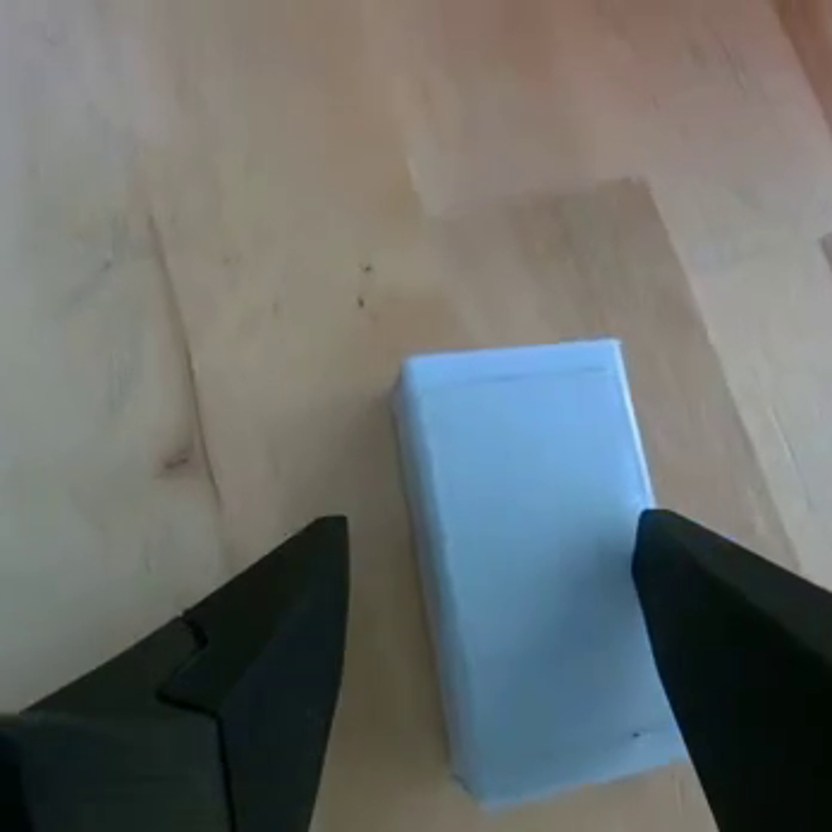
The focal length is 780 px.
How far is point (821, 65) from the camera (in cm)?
14.9
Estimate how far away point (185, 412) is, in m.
0.116
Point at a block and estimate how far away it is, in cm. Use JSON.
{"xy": [534, 563], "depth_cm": 10.5}
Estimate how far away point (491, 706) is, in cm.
9.8
